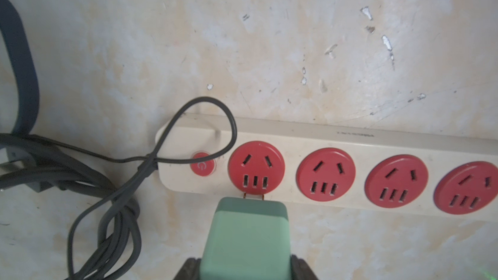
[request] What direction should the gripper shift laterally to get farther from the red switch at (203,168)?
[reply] right
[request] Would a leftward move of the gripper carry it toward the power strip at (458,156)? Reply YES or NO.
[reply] NO
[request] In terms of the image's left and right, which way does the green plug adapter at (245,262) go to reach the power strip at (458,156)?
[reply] right
